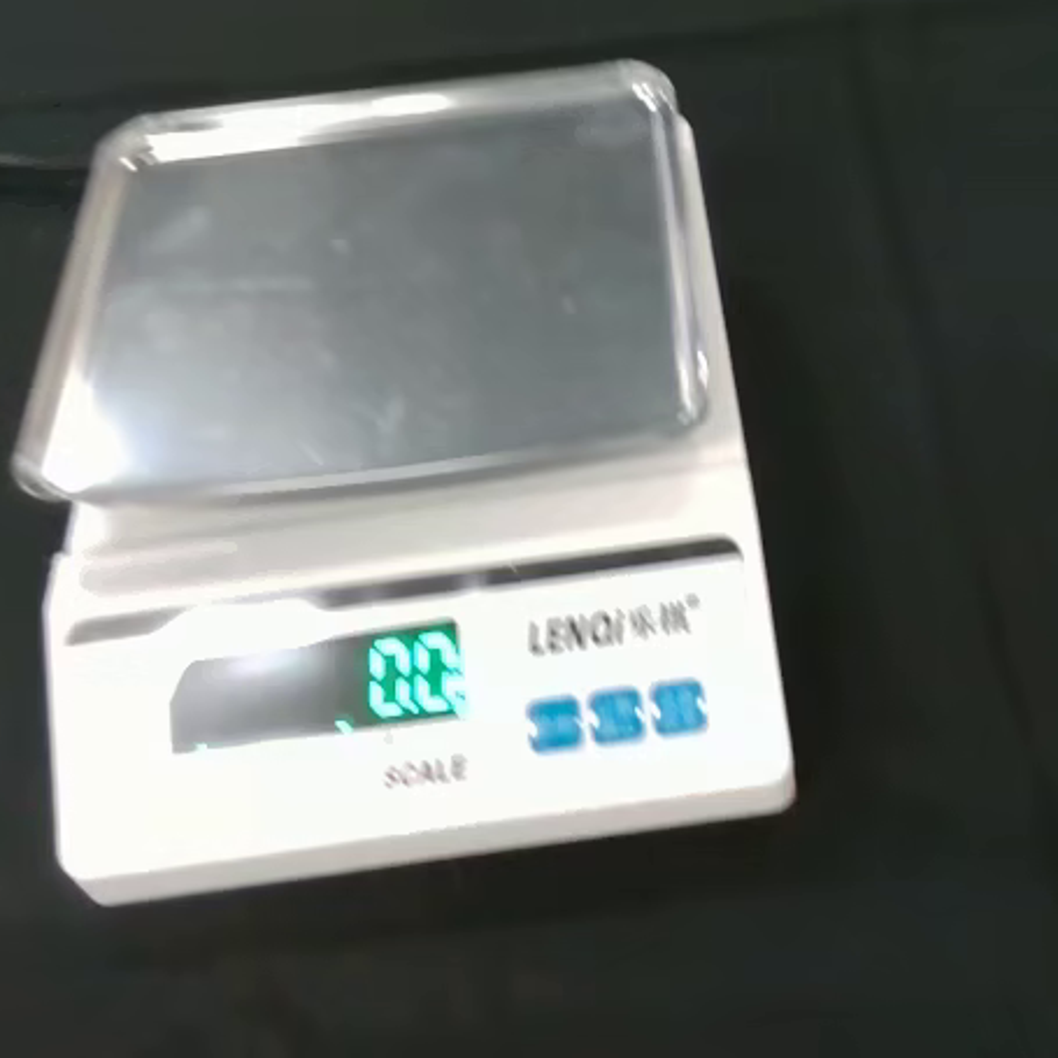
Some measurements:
The scale less wide than 30 cm? True or false?
true
The scale is how far from the camera, in centimetres? Digits only.
37.4
